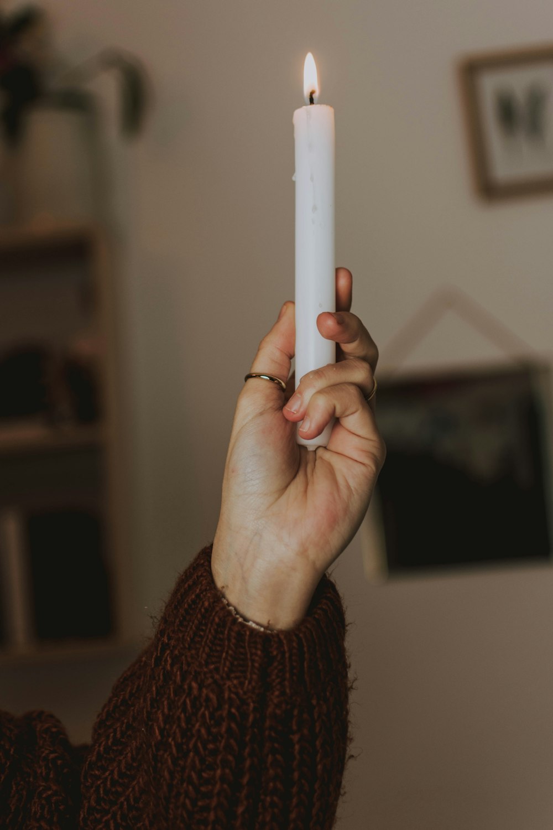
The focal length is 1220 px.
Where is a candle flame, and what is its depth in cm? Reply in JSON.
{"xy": [310, 79], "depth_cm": 62.6}
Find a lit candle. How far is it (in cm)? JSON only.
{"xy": [313, 232], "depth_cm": 57.8}
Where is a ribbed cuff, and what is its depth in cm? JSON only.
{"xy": [250, 644], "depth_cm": 64.6}
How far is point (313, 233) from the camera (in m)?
0.578
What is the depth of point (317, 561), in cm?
65.8
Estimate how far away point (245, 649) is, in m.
0.646
